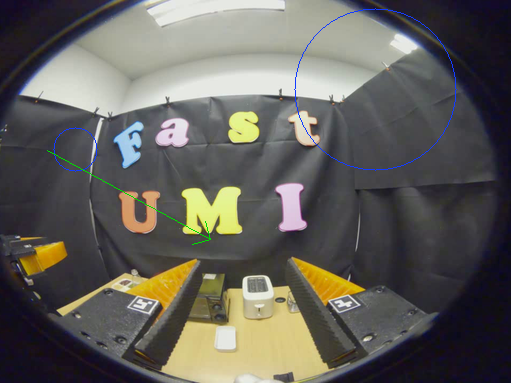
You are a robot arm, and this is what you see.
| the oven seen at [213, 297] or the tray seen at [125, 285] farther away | The tray. |
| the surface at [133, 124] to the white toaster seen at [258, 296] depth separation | 38cm. |
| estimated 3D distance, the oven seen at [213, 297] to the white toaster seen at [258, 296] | 17cm. |
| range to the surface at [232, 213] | 94cm. |
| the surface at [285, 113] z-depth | 106cm. |
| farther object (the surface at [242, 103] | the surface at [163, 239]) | The surface at [242, 103]. |
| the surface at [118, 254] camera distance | 84cm. |
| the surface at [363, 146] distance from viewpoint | 88cm. |
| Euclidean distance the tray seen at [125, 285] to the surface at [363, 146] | 171cm. |
